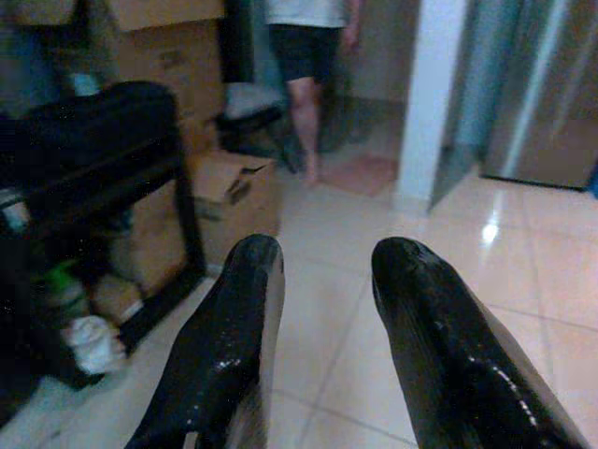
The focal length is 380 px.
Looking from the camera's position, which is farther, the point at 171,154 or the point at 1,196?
the point at 171,154

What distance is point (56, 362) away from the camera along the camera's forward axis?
33.17 inches

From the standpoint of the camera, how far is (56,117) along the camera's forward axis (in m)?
0.82

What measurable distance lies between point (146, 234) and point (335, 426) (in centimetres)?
68.0

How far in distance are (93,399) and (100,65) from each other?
89.5cm

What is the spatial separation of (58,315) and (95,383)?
0.20 m

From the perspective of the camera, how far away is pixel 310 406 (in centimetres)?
90.2

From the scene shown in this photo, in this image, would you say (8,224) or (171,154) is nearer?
(8,224)

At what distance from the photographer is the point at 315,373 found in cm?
96.9

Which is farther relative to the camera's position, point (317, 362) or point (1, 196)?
point (317, 362)

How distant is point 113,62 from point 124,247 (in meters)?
0.51

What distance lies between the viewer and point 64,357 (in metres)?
0.85

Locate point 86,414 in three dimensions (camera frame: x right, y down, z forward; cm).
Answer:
(-50.7, 46.3, 90.0)

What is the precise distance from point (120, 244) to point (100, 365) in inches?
11.82

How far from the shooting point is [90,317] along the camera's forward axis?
911 millimetres

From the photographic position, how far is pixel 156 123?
3.059 ft

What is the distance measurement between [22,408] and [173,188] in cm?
65.0

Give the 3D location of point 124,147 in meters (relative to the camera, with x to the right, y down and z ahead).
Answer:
(-0.404, -0.170, 0.874)

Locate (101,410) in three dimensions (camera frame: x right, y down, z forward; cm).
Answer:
(-47.5, 45.5, 90.7)

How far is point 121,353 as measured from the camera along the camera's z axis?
94.2cm

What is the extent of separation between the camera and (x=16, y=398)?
90.5 centimetres
